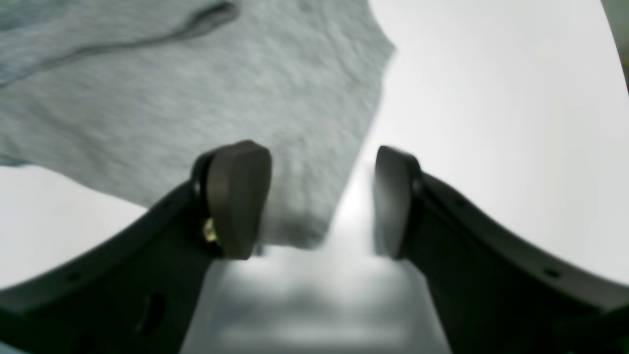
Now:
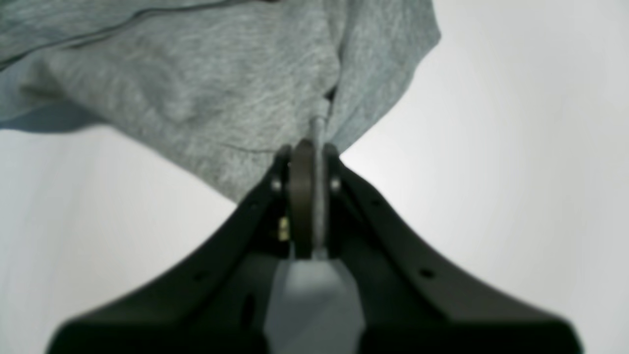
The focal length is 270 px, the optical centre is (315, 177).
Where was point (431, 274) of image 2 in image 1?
on the gripper
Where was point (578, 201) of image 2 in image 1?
hidden
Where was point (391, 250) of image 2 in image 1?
on the gripper
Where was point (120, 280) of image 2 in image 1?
out of view
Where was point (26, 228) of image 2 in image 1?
out of view
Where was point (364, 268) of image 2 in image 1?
on the gripper
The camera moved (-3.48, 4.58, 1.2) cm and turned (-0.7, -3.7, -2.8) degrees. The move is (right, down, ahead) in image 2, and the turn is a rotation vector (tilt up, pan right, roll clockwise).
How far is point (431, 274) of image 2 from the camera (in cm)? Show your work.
Same point in image 1: it moves with the camera, so can't triangulate
Depth by eye ≈ 5.7 cm
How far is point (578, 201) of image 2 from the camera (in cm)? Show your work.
Same point in image 1: hidden, so can't triangulate
Depth by eye ≈ 12.3 cm
